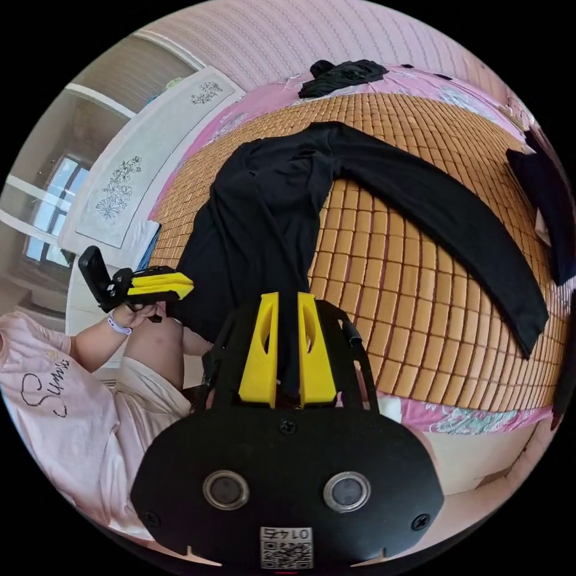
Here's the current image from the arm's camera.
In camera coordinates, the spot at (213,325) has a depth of 28.6 centimeters.
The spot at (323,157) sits 24.9 centimeters from the camera.
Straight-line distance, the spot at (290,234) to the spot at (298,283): 8.0 centimeters.
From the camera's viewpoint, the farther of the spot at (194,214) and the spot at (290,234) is the spot at (194,214).
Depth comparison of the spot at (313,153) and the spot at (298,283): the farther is the spot at (313,153).
